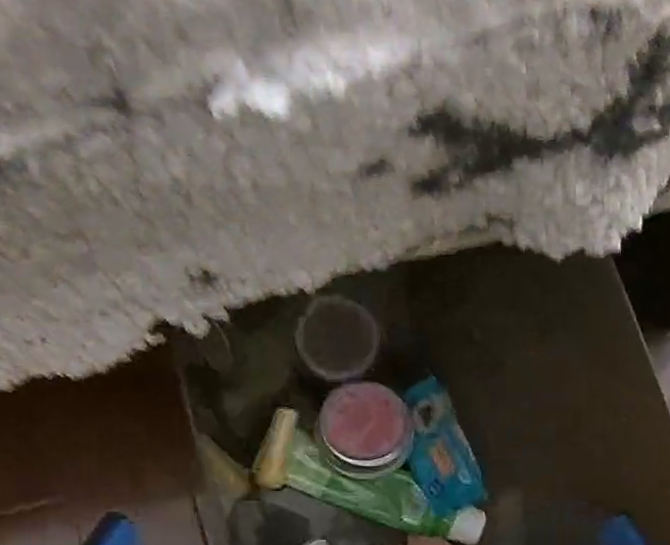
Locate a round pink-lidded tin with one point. column 366, row 428
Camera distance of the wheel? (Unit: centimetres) wheel not found
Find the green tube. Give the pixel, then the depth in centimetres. column 350, row 485, 41.3 cm
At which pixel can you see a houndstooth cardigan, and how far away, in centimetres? not in view
